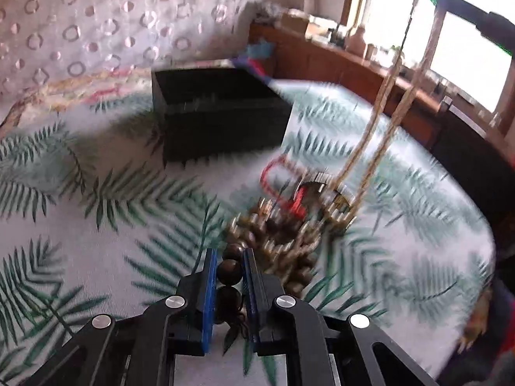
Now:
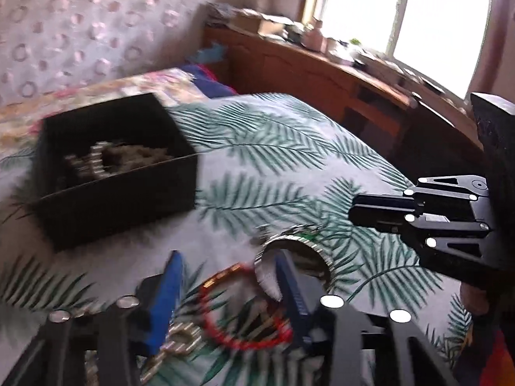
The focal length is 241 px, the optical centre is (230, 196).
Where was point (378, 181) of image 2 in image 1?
[410, 156]
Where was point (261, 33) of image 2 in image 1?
[306, 33]
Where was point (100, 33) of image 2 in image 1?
[151, 22]
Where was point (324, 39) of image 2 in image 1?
[365, 44]
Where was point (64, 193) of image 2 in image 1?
[201, 108]
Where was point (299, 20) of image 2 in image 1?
[344, 24]
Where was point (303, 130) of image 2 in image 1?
[353, 110]
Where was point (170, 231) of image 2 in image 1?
[264, 158]
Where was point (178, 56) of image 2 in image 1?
[226, 50]
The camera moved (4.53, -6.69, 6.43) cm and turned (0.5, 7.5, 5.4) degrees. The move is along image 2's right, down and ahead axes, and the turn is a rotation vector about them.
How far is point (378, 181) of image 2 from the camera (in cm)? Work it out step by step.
Same point in image 1: (410, 156)
Lens distortion: too large to triangulate
Depth: about 27.7 cm
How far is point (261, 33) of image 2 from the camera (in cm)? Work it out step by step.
Same point in image 1: (306, 33)
Lens distortion: too large to triangulate
Depth: about 141.6 cm
